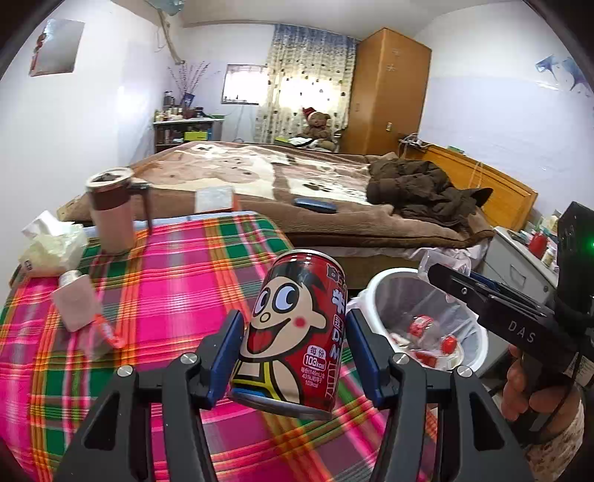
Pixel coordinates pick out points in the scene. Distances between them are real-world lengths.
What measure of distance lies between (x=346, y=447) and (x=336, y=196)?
891 mm

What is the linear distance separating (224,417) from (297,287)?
153 mm

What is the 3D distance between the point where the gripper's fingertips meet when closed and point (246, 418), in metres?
0.123

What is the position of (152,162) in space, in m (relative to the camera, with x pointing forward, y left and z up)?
(0.886, 0.686, 0.455)

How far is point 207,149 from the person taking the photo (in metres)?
1.364

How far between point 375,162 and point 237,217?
94.9cm

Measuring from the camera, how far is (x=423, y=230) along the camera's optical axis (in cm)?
72.9

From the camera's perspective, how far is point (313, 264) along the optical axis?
117 mm

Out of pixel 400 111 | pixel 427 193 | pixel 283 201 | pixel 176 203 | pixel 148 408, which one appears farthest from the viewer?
pixel 400 111

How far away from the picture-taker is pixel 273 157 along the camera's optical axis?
4.605 feet

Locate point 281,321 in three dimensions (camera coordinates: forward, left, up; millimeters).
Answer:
(97, 5, -28)

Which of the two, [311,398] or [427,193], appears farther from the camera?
[427,193]

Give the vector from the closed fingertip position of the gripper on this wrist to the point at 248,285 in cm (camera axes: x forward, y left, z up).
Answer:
(17.9, 6.2, -0.5)

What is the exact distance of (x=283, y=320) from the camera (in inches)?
3.81

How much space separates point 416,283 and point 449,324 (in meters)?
0.111

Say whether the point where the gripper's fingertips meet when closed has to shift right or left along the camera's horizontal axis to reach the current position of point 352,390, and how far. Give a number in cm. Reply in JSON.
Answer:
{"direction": "right", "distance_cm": 6.1}

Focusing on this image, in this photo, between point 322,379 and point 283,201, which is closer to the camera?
point 322,379

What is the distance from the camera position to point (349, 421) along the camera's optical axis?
0.171m

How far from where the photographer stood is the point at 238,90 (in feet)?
6.865

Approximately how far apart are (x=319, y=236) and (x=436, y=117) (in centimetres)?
189.0

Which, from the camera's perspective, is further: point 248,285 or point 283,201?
point 283,201

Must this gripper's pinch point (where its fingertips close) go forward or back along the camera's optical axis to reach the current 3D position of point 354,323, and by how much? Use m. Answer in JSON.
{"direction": "back", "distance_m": 0.026}

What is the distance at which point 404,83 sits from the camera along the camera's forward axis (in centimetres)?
148.8

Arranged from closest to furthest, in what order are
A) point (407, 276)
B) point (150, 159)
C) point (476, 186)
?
1. point (407, 276)
2. point (150, 159)
3. point (476, 186)

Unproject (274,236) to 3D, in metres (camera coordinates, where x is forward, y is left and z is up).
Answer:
(0.424, 0.036, 0.037)

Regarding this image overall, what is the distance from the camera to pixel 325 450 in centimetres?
14.5

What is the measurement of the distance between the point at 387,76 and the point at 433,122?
589mm
